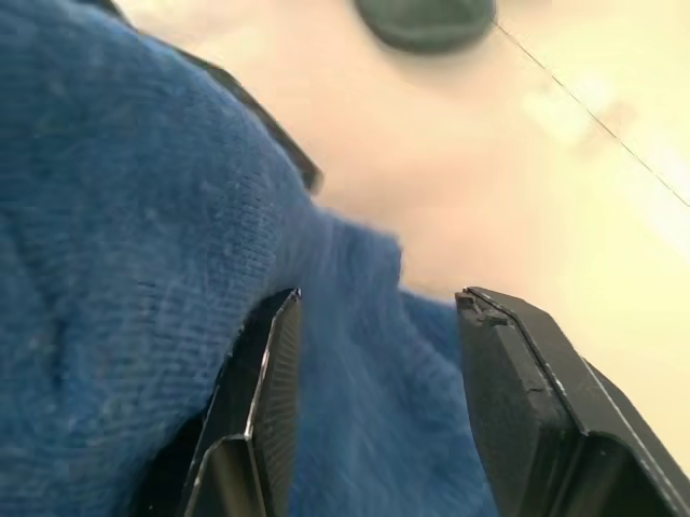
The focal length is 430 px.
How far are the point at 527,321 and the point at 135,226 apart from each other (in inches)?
2.57

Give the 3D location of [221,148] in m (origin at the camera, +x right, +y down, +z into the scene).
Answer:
(-0.020, -0.019, 0.071)

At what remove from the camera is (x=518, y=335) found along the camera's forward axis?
0.072m

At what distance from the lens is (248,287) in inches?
3.00

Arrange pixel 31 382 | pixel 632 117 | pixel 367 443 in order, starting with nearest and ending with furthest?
pixel 31 382
pixel 367 443
pixel 632 117

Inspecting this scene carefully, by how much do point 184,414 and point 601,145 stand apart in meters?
0.233

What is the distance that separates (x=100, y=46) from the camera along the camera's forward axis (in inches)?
2.26

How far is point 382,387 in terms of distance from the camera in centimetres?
12.3

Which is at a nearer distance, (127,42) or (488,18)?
(127,42)

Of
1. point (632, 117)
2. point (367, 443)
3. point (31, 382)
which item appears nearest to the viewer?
point (31, 382)

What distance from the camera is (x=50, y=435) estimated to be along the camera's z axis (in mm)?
51

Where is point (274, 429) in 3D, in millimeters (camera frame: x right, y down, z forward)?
(-11, 27, 68)

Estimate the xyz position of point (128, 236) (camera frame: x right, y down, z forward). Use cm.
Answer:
(-3.0, -0.3, 6.0)

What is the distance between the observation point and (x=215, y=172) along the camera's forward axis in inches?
2.76

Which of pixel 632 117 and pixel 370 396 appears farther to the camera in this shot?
pixel 632 117

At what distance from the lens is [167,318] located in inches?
2.40

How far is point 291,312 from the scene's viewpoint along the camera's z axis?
86mm

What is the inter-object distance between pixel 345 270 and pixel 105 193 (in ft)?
0.272

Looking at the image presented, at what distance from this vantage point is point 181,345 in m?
0.062

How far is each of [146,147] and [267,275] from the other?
0.032 metres

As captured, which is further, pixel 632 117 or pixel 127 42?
pixel 632 117

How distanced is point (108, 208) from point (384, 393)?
0.294ft

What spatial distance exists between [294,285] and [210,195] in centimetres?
3.9
